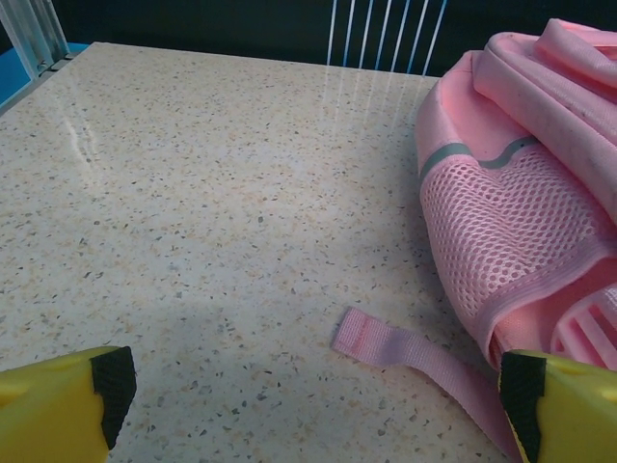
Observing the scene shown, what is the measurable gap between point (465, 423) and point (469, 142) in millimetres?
137

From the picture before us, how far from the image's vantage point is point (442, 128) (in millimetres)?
199

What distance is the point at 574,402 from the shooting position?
0.068 meters

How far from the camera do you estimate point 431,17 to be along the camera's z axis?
389 mm

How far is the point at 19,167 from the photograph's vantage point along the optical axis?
0.258 meters

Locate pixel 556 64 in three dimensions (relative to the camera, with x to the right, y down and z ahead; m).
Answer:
(0.129, -0.086, 0.192)

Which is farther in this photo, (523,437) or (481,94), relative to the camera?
(481,94)

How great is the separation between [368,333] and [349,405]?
3.7cm

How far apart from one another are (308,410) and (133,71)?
0.358 metres

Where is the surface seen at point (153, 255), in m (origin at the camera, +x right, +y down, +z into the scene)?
(-0.088, 0.014, 0.214)

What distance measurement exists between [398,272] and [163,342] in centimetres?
13.1

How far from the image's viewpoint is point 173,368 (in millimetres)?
170

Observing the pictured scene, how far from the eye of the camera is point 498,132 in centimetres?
19.9

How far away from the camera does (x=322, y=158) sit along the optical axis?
0.948 ft

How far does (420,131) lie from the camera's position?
0.725ft

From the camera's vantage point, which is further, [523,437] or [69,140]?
[69,140]

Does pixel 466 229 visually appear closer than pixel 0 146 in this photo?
Yes
